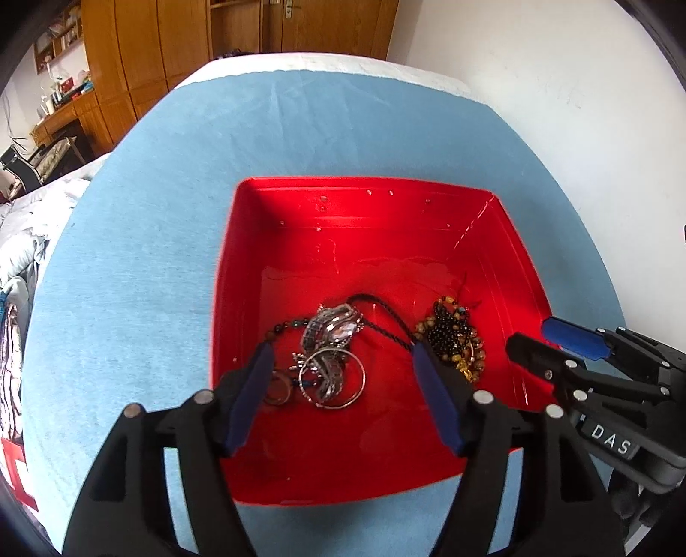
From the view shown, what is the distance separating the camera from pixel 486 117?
0.54m

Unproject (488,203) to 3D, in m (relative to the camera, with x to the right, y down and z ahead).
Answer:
(0.149, -0.082, 0.233)

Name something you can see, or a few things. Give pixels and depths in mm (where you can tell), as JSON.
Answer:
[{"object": "small ring", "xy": [277, 388]}, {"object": "silver bangle", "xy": [331, 380]}, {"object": "red tray", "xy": [365, 206], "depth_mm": 241}, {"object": "white wall", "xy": [557, 85]}, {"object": "black cord", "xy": [397, 318]}, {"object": "silver watch", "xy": [333, 327], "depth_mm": 184}]

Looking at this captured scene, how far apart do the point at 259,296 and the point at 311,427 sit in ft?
0.38

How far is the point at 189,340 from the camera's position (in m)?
0.19

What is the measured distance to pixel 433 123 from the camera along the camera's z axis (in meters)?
0.43

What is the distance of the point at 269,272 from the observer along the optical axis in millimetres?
229

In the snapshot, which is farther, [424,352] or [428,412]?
[428,412]

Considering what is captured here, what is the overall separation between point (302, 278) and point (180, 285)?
0.12 metres

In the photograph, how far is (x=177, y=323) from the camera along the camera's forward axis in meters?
0.20

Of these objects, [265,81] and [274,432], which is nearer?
[274,432]

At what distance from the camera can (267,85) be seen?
1.472ft

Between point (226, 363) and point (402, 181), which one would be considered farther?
point (402, 181)

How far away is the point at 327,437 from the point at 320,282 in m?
0.13

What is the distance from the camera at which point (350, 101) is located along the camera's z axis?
16.90 inches

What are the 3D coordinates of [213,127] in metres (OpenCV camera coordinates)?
(-0.218, -0.258, 0.344)

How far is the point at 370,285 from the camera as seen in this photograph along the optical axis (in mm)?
237

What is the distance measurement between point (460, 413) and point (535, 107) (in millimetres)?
861
